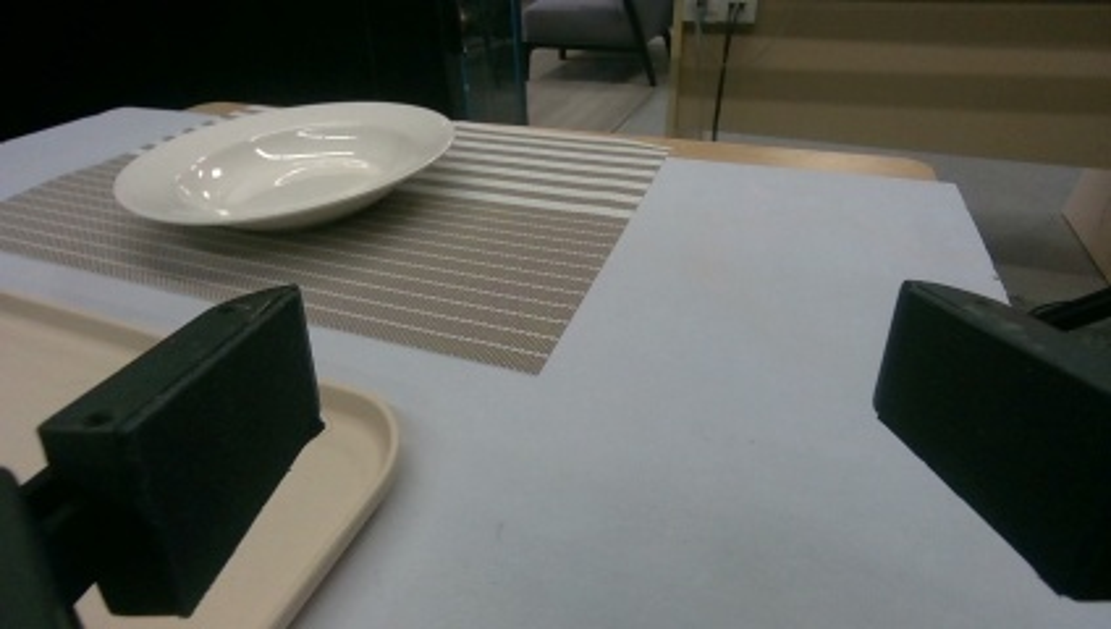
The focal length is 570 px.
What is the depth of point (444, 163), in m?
0.446
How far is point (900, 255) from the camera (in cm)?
30.6
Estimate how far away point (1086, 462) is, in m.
0.059
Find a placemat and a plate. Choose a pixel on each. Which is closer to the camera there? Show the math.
Placemat: at (451, 273), depth ≈ 31.2 cm
Plate: at (279, 169), depth ≈ 42.6 cm
Comparison: 31.2 < 42.6
Answer: placemat
